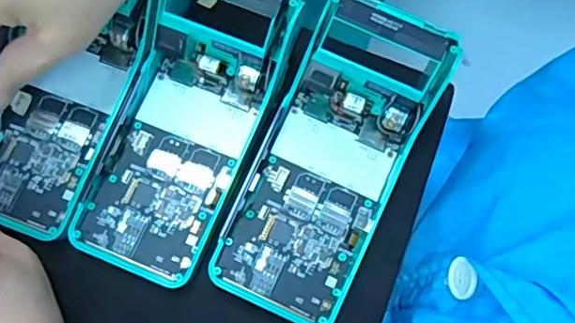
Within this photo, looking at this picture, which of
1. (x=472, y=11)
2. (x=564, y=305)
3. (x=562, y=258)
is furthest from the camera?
(x=472, y=11)

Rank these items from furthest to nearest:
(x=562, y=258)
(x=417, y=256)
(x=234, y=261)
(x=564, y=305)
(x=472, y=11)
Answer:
(x=472, y=11) > (x=417, y=256) > (x=234, y=261) > (x=562, y=258) > (x=564, y=305)

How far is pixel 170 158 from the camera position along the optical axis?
1.041 ft

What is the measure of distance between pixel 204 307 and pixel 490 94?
1.077 m

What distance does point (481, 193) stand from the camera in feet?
0.967

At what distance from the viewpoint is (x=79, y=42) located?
0.270 m

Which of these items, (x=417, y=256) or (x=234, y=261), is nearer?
(x=234, y=261)

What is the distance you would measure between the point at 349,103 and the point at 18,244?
7.72 inches

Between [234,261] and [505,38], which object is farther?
[505,38]

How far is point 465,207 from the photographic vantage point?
307mm

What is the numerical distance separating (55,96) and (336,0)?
17.3 cm

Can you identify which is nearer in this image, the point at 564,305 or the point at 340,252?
the point at 564,305

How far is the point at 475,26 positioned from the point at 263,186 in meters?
1.064

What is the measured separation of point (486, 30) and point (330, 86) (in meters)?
1.035

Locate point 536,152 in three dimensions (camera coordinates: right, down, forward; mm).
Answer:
(113, -4, 264)

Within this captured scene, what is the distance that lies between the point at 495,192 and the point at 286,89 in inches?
4.82

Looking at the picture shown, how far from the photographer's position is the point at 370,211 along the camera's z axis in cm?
31.9

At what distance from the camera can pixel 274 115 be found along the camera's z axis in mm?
318

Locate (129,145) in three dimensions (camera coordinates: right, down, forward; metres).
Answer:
(-0.092, -0.009, 0.317)

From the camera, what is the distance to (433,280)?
0.982 ft

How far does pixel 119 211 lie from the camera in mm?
307

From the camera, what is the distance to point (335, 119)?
0.331 meters

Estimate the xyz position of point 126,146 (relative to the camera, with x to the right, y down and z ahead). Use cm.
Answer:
(-9.4, -0.9, 31.7)
